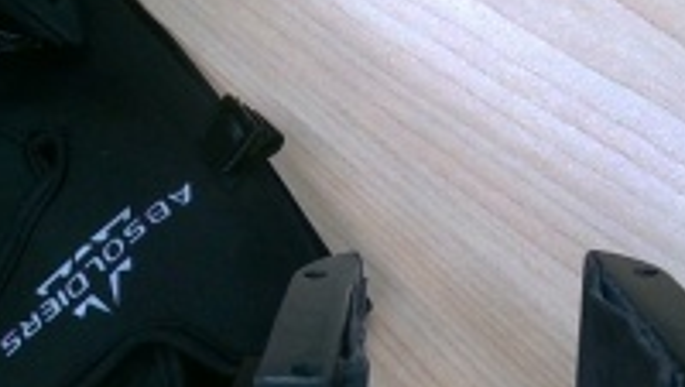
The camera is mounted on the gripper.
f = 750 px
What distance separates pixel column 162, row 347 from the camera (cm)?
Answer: Its depth is about 15.2 centimeters.
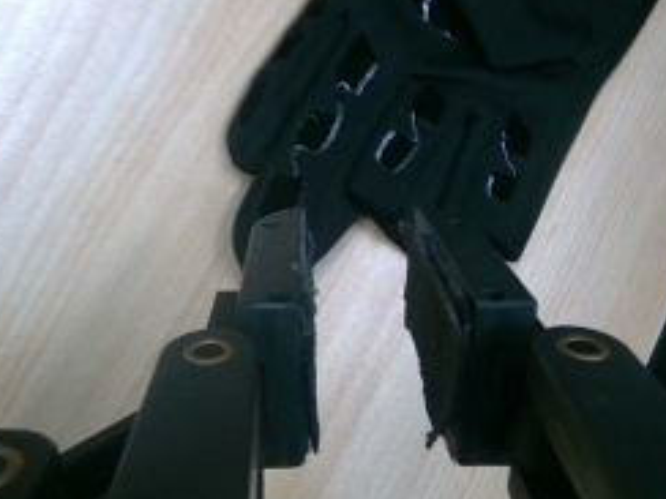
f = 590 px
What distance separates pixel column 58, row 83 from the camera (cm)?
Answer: Its depth is about 17.4 centimeters.
